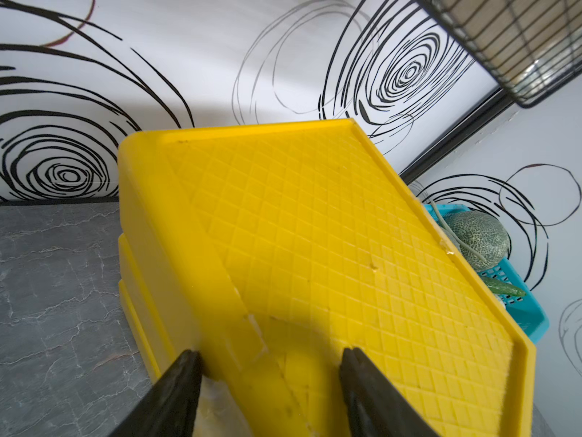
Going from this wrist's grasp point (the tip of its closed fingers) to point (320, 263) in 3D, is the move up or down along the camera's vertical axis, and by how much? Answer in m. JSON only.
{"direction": "up", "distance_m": 0.031}

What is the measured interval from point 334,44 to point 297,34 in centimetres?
5.7

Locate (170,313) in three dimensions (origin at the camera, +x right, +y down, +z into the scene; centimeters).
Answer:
(-5.3, 3.8, 10.1)

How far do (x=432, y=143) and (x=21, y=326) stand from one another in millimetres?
819

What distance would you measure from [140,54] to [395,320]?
285 mm

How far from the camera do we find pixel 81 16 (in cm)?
17.8

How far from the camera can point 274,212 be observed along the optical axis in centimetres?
11.8

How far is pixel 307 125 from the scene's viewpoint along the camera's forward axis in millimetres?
175

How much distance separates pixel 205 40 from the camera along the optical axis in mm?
234

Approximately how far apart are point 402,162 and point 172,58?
24.16 inches

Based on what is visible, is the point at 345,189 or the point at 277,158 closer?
the point at 277,158

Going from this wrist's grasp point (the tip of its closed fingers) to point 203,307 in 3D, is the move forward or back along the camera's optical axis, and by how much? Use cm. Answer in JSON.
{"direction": "back", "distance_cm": 1.7}

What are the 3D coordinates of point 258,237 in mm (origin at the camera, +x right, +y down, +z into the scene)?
(-15, 8, 106)

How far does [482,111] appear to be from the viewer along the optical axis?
596mm

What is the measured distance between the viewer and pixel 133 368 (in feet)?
0.742

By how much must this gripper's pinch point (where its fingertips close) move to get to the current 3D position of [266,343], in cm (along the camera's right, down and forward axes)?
(0.0, -1.0, -0.8)

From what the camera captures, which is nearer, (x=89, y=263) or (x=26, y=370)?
(x=26, y=370)

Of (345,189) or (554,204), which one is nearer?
(345,189)

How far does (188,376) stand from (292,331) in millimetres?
39

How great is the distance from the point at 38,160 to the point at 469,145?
0.821 meters

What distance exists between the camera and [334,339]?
0.102m

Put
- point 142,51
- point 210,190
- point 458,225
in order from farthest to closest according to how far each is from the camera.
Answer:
point 458,225, point 142,51, point 210,190

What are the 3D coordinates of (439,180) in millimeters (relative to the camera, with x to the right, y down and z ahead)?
(396, -95, 695)

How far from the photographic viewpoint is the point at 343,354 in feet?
0.308

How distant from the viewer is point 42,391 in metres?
0.187

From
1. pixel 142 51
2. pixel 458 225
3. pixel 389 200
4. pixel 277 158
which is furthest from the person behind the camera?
pixel 458 225

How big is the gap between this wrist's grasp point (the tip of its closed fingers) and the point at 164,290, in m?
0.050
